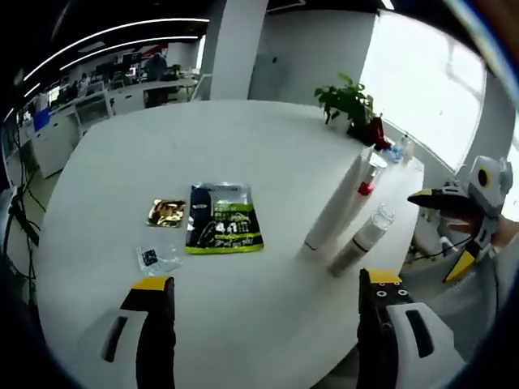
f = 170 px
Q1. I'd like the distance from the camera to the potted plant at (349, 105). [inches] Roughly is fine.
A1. 29 inches

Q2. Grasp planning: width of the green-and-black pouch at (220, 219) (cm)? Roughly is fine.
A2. 11 centimetres

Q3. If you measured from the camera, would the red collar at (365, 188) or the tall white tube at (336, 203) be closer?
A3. the tall white tube

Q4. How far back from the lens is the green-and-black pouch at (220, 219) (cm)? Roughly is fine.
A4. 28 centimetres

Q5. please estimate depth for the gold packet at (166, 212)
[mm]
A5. 265 millimetres

